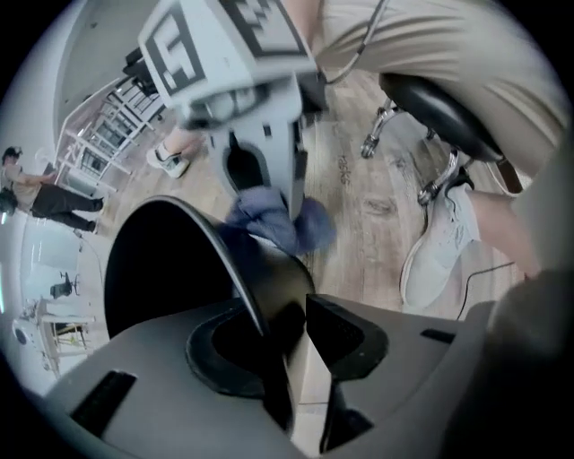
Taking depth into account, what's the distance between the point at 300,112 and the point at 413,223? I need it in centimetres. 35.1 cm.
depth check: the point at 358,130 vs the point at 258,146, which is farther The point at 358,130.
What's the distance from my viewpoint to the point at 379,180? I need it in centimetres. 30.0 cm.
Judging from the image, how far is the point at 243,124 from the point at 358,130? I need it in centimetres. 46.2 cm.
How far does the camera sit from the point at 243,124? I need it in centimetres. 8.0 cm.
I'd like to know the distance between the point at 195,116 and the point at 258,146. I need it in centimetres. 5.0 cm.
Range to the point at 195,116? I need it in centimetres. 6.4 cm.
